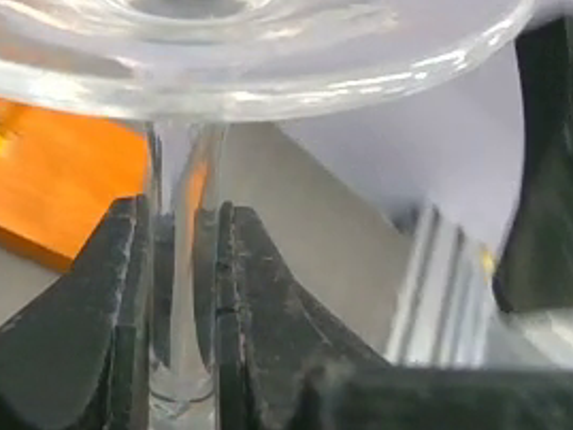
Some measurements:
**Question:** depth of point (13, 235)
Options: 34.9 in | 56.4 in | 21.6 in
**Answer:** 21.6 in

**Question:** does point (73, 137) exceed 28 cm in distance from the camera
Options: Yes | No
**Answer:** Yes

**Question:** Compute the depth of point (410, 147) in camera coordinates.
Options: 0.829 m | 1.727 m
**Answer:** 0.829 m

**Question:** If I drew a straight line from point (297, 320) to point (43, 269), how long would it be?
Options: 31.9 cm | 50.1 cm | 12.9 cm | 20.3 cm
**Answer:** 50.1 cm

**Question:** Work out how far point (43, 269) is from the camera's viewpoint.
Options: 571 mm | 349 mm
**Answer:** 571 mm

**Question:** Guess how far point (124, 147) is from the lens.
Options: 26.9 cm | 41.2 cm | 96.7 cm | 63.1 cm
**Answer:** 63.1 cm

